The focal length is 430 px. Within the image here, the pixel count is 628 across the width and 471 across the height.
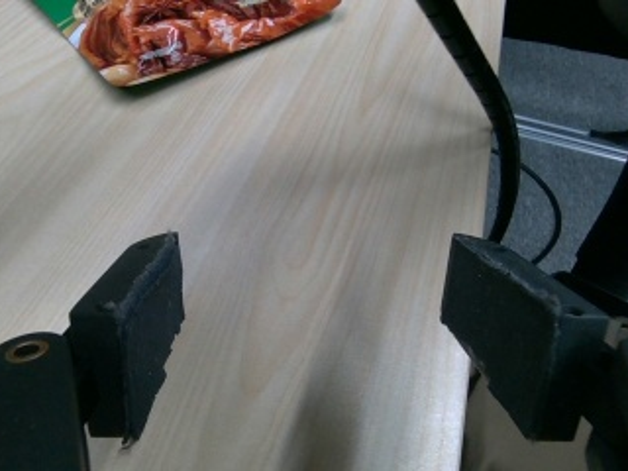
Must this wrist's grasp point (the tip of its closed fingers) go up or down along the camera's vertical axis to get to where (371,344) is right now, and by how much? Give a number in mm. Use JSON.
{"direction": "down", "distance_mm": 33}

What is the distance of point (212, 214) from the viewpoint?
18.2 centimetres

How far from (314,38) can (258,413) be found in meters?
0.23

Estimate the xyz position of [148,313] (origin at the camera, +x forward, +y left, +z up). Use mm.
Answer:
(76, 31, -14)

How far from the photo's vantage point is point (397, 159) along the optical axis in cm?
21.2

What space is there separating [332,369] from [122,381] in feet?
0.30

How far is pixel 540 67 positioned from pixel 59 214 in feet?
5.30

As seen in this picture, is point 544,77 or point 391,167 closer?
point 391,167

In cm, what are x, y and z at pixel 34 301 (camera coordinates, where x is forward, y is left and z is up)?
(15.1, 10.6, -2.5)

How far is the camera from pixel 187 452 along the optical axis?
129 millimetres

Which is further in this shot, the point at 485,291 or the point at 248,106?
the point at 248,106

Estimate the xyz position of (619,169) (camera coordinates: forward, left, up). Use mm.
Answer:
(1186, -798, 173)

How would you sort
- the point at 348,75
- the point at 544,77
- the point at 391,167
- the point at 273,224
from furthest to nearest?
the point at 544,77 > the point at 348,75 > the point at 391,167 > the point at 273,224

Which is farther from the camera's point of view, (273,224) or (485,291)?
(273,224)

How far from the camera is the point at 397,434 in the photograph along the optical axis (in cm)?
13.9

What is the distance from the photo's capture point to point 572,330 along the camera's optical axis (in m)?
0.07

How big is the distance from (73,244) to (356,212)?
12.0cm

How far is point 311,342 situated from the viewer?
6.06 inches

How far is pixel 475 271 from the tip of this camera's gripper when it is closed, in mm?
39

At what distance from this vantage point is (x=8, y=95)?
0.21m

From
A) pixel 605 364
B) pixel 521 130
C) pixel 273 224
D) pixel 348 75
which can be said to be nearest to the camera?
pixel 605 364

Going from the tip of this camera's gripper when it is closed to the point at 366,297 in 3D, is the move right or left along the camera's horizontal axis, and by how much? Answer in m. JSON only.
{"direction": "right", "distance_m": 0.020}

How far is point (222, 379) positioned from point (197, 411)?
0.50 inches

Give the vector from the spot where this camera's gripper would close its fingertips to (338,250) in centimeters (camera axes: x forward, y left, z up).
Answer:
(6.5, -1.0, 0.0)

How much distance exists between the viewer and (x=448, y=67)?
26.1 centimetres

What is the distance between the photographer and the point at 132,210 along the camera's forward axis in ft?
0.59

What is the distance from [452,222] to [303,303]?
78 mm
